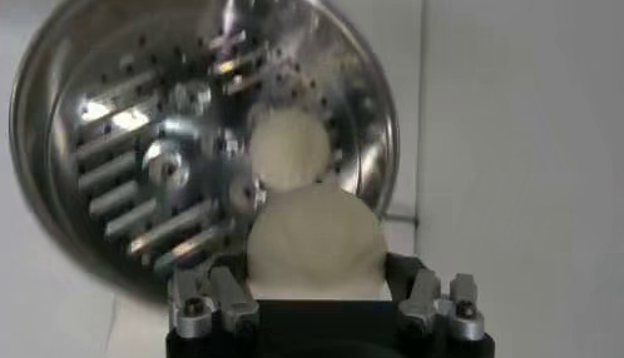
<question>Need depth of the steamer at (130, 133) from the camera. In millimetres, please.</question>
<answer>332 mm</answer>
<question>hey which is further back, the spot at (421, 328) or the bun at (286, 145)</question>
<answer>the bun at (286, 145)</answer>
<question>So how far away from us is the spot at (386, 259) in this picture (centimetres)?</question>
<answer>22.1 cm</answer>
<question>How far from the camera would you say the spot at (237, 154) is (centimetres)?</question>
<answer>36.0 cm</answer>
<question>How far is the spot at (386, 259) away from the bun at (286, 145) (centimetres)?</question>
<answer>15.8 cm</answer>
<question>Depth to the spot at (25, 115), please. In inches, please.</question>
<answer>11.2 in</answer>
